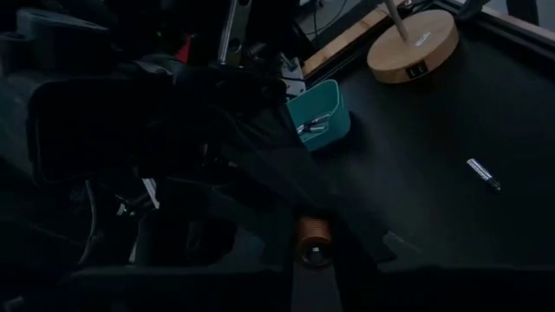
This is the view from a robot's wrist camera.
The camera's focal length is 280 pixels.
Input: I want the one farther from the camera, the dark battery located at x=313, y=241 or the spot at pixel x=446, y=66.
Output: the spot at pixel x=446, y=66
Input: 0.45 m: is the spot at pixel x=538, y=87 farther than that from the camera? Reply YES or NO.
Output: NO
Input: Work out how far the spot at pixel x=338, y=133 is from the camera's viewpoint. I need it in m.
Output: 0.455 m
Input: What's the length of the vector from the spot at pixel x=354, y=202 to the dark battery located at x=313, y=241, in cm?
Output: 30.8 cm
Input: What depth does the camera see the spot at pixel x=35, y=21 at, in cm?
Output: 9.6 cm
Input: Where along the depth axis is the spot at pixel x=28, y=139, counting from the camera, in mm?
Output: 103 mm
